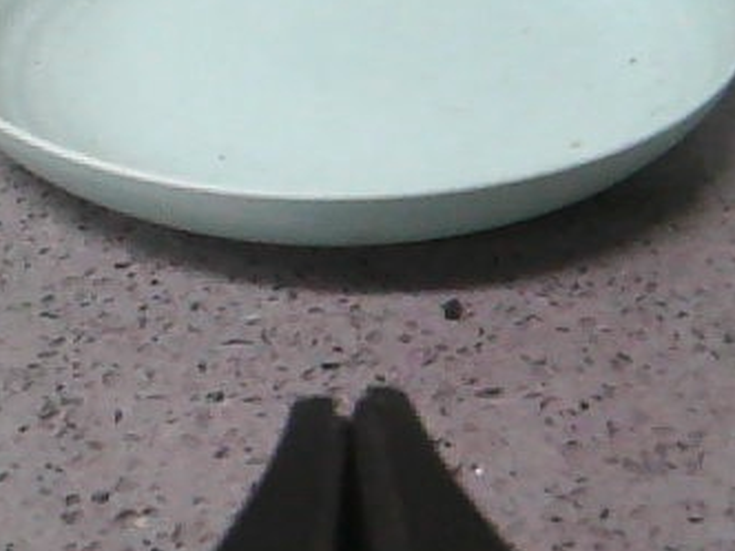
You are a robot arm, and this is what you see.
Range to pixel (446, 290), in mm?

215

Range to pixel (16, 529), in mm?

171

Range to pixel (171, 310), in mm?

209

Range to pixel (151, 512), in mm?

174

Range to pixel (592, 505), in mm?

177

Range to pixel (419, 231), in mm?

203

